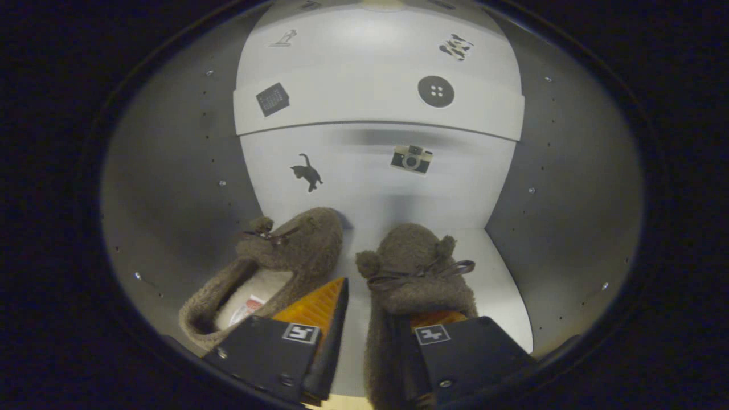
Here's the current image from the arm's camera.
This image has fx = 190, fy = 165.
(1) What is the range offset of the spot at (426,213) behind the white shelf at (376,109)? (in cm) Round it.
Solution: around 9 cm
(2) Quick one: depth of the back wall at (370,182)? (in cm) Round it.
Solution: around 22 cm
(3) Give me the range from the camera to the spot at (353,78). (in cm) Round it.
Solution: around 14 cm
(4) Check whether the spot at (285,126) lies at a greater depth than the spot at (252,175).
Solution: no
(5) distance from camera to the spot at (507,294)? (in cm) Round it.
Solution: around 16 cm
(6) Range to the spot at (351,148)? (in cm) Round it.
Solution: around 20 cm
